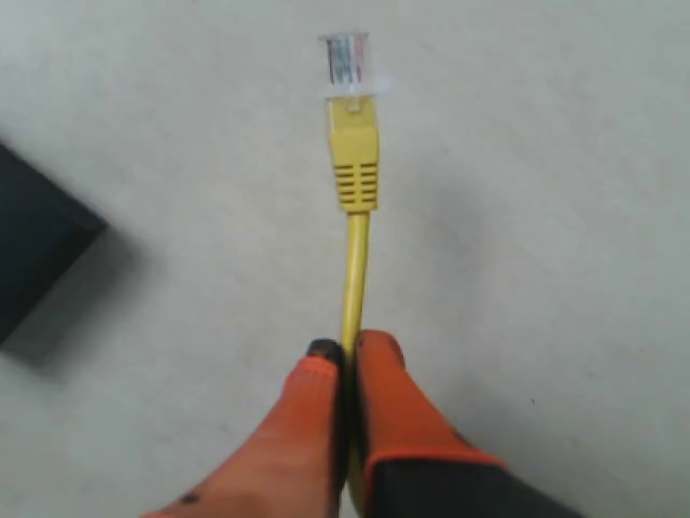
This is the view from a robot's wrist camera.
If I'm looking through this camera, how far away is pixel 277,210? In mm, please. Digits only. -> 170
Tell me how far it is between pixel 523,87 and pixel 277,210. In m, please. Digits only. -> 0.093
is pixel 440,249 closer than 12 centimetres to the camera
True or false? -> false
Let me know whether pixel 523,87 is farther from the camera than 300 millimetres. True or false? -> false
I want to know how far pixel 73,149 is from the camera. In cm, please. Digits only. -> 15.9
